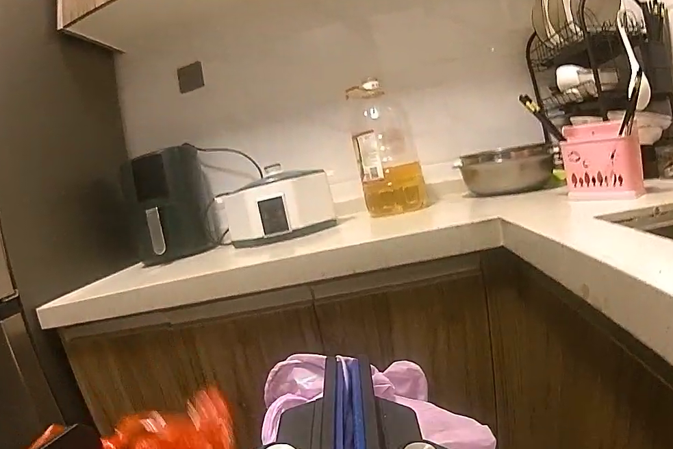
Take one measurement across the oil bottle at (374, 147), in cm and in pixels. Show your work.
Physical span: about 14.6 cm
Edges: (354, 152), (412, 140)
Span in the image = sqrt((412 - 354)^2 + (152 - 140)^2) = 59 px
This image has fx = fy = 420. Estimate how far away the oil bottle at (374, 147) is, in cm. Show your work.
Distance from the camera = focal length * physical span / span in the image = 420 * 14.6 / 59 = 103.9 cm
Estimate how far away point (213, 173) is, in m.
1.243
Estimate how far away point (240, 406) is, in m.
0.789
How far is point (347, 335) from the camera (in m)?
0.739
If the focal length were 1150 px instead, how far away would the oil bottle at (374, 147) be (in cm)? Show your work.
Distance from the camera = focal length * physical span / span in the image = 1150 * 14.6 / 59 = 284.6 cm
